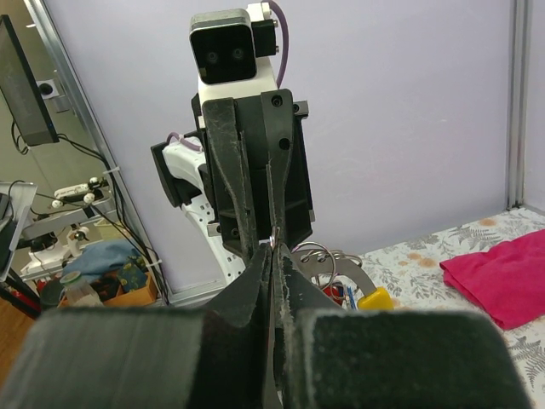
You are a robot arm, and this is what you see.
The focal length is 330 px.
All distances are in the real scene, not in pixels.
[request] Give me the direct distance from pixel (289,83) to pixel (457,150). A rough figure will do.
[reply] about 49 centimetres
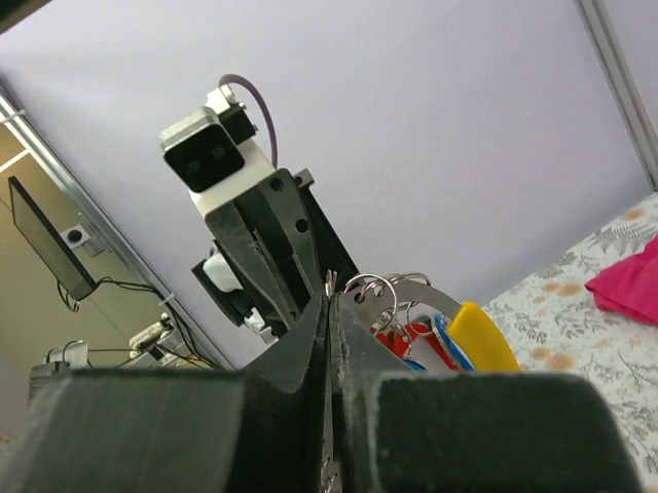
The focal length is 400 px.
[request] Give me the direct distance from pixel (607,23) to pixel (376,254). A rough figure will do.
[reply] about 63 centimetres
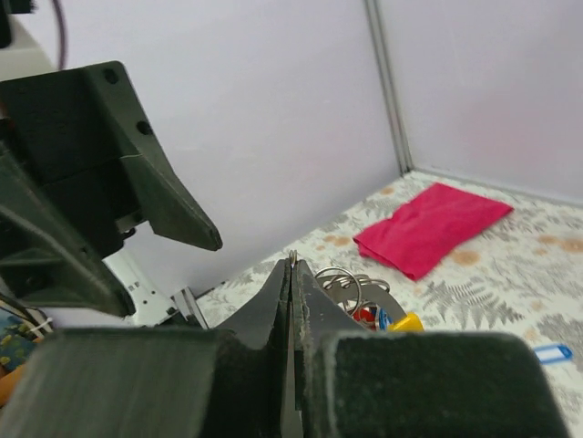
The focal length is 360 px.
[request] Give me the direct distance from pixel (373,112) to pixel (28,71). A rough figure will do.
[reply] about 92 centimetres
